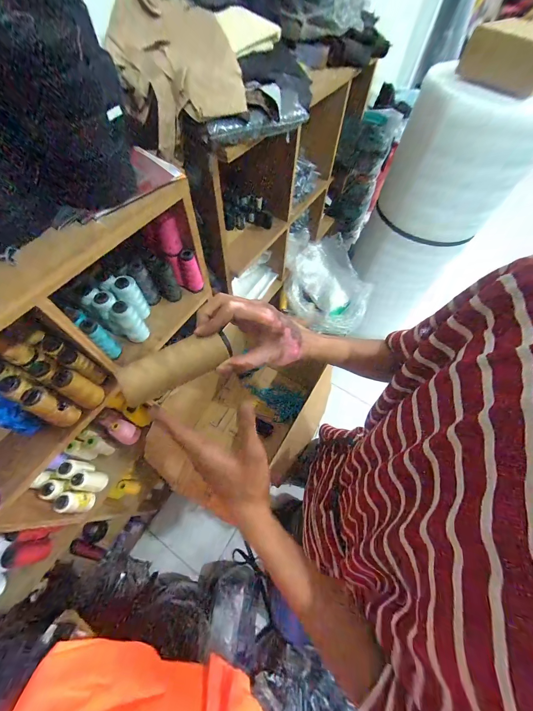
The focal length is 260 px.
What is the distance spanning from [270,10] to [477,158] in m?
0.775

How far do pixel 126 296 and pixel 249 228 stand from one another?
0.528 metres

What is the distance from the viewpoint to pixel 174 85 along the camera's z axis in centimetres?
46.8

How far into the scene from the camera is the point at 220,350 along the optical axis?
285 mm

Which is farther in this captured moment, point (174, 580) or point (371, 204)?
point (371, 204)

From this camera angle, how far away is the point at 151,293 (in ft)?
2.139

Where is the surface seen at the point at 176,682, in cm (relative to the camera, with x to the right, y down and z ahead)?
(-20.3, 73.6, 58.8)

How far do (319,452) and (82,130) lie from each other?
730 mm

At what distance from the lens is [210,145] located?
1.662ft

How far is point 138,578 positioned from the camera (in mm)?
998

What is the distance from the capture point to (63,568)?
2.717 feet

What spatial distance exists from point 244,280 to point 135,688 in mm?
1181

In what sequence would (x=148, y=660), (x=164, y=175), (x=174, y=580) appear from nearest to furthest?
1. (x=164, y=175)
2. (x=148, y=660)
3. (x=174, y=580)

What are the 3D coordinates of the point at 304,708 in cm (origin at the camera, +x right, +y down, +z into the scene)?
(13.1, 122.2, 90.4)

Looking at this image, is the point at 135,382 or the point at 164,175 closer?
the point at 135,382

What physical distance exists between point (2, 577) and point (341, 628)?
2.733ft

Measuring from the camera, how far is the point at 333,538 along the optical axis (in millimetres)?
435

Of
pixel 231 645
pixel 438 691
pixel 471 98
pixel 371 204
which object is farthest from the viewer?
pixel 371 204

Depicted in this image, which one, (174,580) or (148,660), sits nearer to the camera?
(148,660)

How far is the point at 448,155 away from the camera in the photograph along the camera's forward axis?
889 millimetres

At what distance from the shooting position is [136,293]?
0.620m

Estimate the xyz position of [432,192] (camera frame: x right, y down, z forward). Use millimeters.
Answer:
(588, -578, 925)

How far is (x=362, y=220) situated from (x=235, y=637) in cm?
211.7
